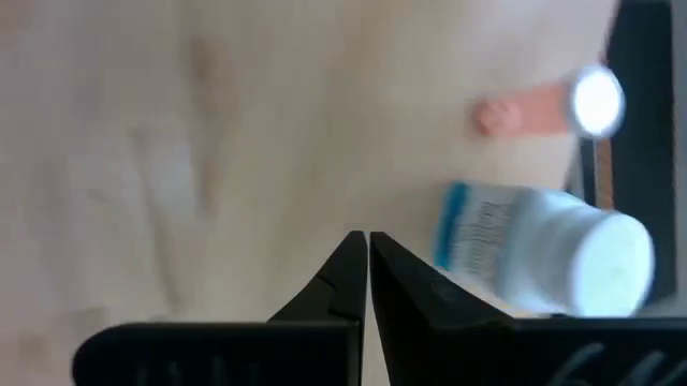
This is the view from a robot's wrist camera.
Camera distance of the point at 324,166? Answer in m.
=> It's about 0.20 m away.
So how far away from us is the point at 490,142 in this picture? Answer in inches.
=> It's roughly 9 in from the lens.
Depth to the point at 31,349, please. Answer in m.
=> Estimated at 0.28 m.
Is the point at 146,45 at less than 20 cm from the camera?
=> No.
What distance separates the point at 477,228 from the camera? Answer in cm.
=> Looks like 18 cm.
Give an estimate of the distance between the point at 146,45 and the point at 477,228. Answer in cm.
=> About 29 cm, straight-line.
